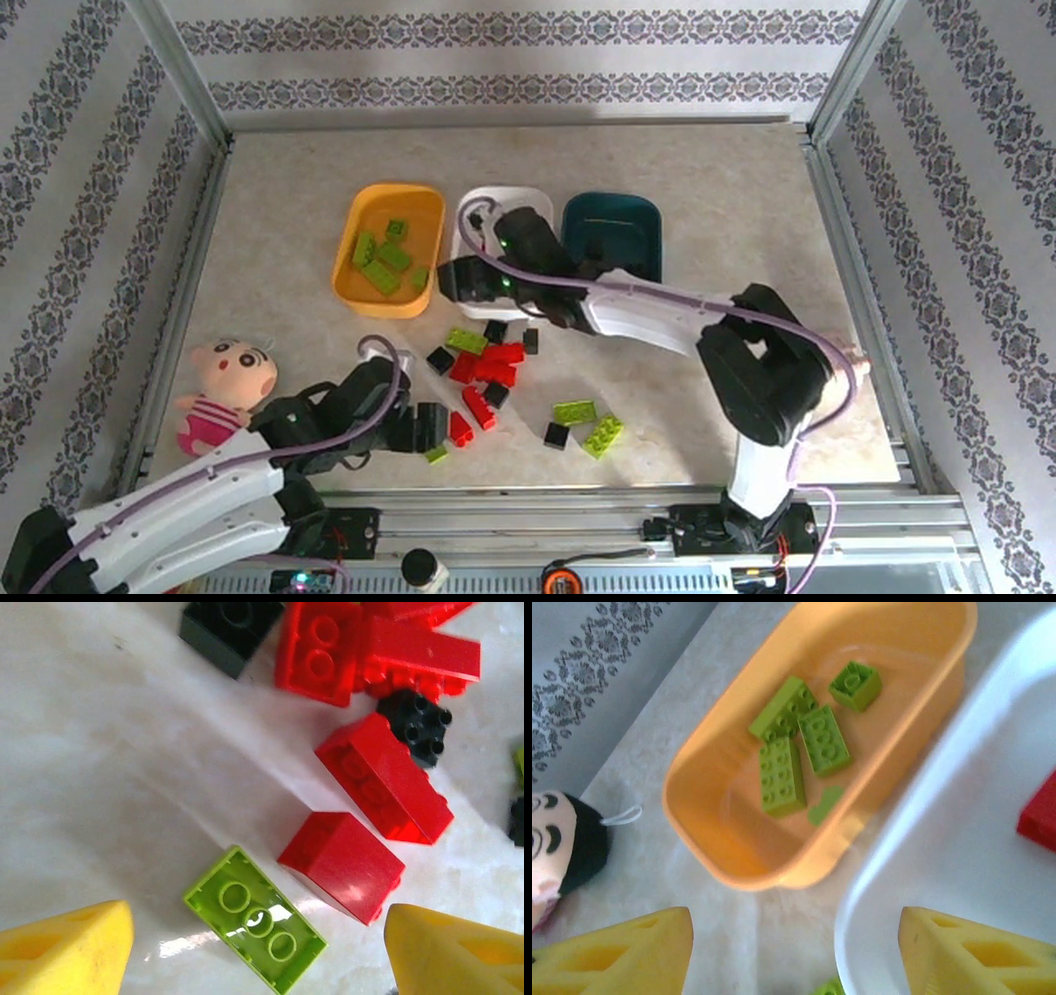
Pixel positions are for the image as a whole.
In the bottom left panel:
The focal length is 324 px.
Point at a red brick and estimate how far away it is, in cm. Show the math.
Pixel: (341, 866)
Endpoints: (302, 827), (388, 895)
Span in the image = sqrt((388 - 302)^2 + (895 - 827)^2) = 110 px
True span: about 4.7 cm
Distance = focal length * true span / span in the image = 324 * 4.7 / 110 = 13.8 cm
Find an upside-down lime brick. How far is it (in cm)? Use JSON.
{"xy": [254, 919], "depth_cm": 14.2}
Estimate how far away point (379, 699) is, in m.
0.170
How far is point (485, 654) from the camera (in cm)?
20.0
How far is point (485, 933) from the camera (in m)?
0.072
